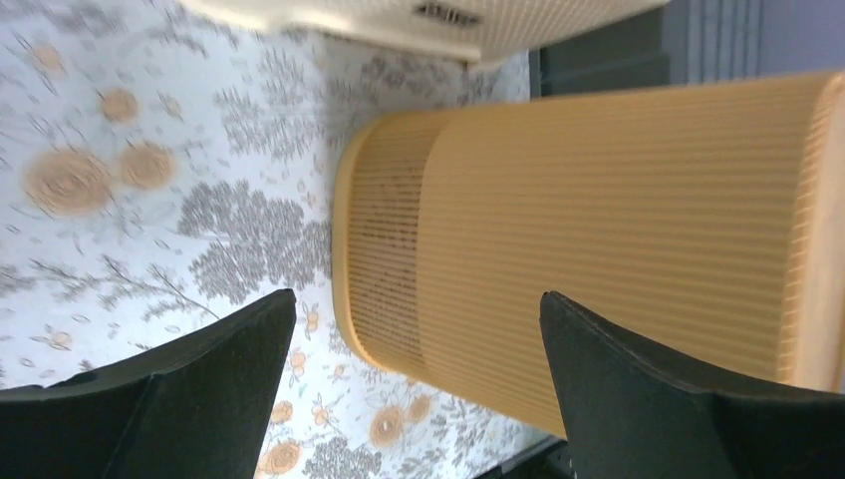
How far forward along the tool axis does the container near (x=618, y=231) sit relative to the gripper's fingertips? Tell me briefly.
Around 51 mm to go.

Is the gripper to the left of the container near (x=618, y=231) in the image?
yes

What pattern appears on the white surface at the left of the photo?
The white surface bears a floral pattern with blossoms, sprigs and leaves in tan and greyish purple.

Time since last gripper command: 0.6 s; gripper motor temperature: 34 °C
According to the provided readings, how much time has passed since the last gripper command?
0.6 s

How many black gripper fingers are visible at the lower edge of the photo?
Two

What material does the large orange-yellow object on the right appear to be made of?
Plastic

